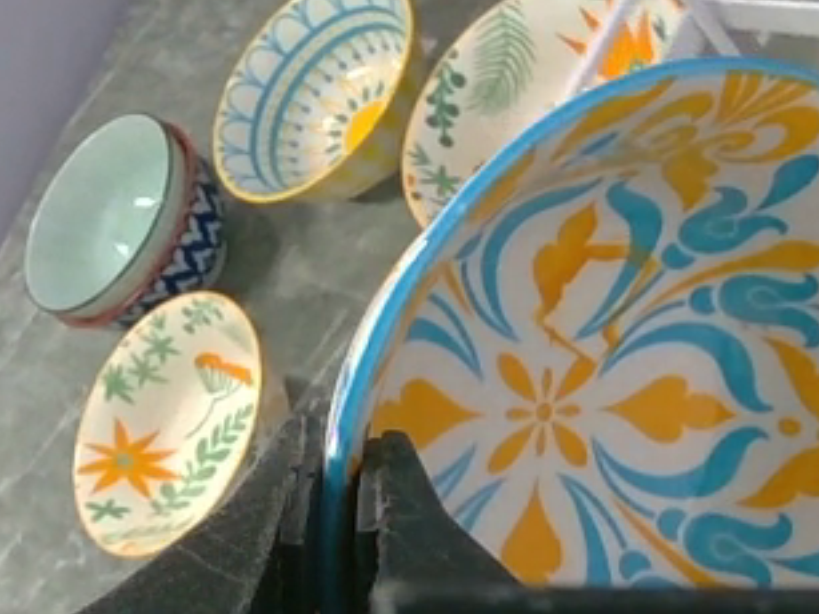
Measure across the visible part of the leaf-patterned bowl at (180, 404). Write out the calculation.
Physical size ≈ 11.9 cm
Edges: (86, 532), (246, 319)
Apparent size = √((246 − 86)² + (532 − 319)²) = 266 px
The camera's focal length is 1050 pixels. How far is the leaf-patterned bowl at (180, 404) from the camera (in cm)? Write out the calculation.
Distance from the camera = focal length × physical size / apparent size = 1050 × 11.9 / 266 = 47.0 cm
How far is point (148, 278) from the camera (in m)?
0.502
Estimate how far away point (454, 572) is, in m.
0.090
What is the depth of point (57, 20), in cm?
75.7
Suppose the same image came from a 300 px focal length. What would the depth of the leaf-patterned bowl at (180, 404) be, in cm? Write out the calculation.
Distance from the camera = focal length × physical size / apparent size = 300 × 11.9 / 266 = 13.4 cm
